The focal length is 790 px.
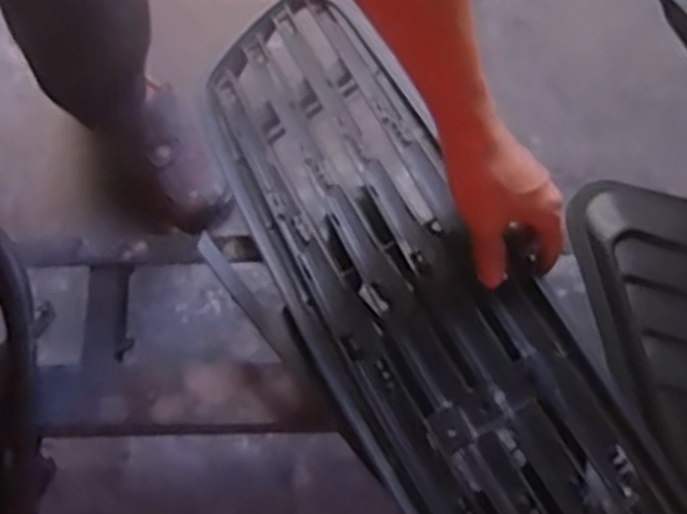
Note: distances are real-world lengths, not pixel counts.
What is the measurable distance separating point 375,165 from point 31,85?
708mm

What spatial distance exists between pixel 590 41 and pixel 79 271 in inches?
29.18

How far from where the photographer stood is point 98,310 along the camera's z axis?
694 millimetres

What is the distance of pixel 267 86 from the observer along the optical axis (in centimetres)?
67.5

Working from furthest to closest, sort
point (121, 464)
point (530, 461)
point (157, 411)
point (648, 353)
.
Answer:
point (121, 464), point (157, 411), point (648, 353), point (530, 461)

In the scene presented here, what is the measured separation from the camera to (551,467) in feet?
1.816

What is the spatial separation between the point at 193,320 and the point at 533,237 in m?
0.548

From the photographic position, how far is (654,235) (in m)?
0.630

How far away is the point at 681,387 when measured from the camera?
59.8cm

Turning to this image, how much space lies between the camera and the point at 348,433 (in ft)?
1.800

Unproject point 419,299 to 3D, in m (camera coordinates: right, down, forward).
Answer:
(0.057, 0.031, 0.587)

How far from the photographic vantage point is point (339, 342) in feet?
1.874

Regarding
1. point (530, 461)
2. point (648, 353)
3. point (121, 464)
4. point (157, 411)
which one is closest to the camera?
point (530, 461)

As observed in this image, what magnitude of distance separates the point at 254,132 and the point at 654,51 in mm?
647

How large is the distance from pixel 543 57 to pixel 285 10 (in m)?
0.487

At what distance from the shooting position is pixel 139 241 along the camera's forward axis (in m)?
0.691

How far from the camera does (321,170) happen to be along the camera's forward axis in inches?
24.63

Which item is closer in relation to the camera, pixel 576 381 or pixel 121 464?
pixel 576 381

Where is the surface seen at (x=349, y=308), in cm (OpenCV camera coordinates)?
(0.5, 3.8, 58.2)

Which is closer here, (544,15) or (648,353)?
(648,353)

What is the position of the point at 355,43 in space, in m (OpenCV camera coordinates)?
(0.010, -0.193, 0.702)

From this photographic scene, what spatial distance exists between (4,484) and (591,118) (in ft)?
2.626

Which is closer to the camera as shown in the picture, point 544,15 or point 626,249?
point 626,249
